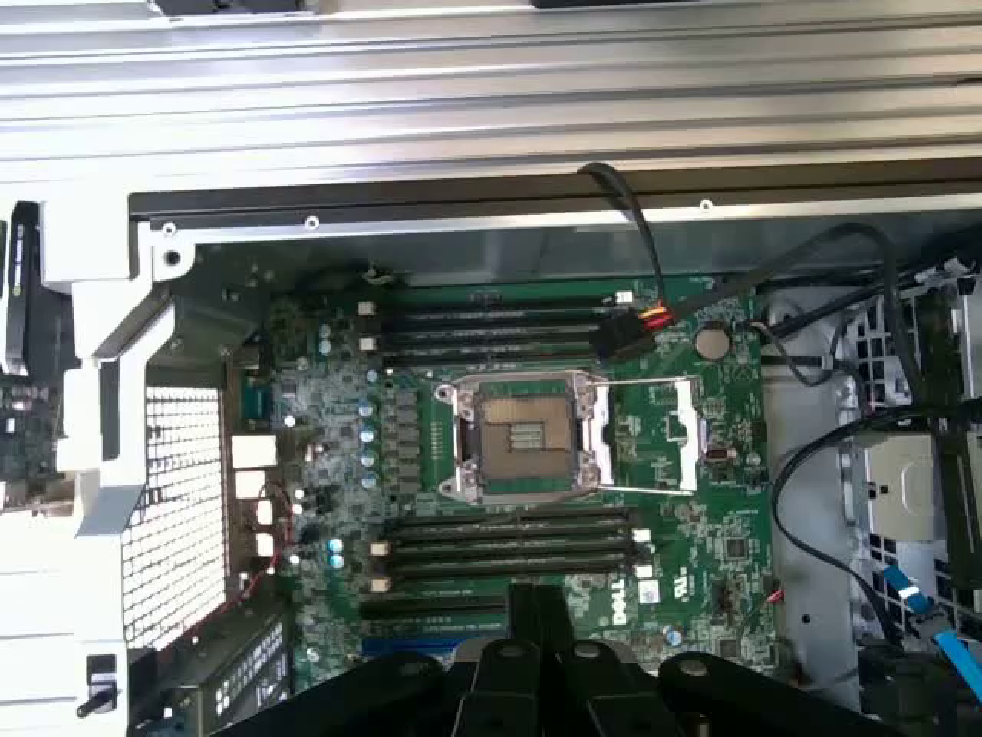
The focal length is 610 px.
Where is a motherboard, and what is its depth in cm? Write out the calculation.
Position in the image: (465, 456)
Edges: (284, 489), (765, 468)
Size in the image = sqrt((765 - 284)**2 + (489 - 468)**2) = 481 px
Actual size ~ 28.6 cm
Depth = focal length * actual size / size in the image = 610 * 28.6 / 481 = 36.3 cm
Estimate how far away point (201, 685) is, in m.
0.25
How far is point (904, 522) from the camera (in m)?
0.27
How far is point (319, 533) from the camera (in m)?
0.36
